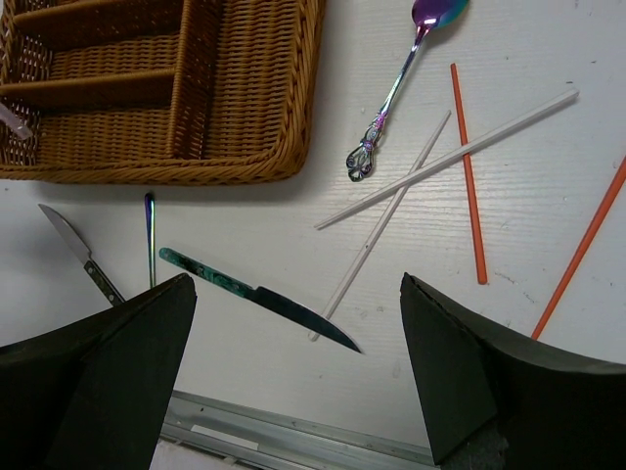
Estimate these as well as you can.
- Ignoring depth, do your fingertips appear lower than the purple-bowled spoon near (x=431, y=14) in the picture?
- Yes.
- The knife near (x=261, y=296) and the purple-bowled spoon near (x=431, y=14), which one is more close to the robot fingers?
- The knife.
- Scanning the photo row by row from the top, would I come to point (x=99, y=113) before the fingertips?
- Yes.
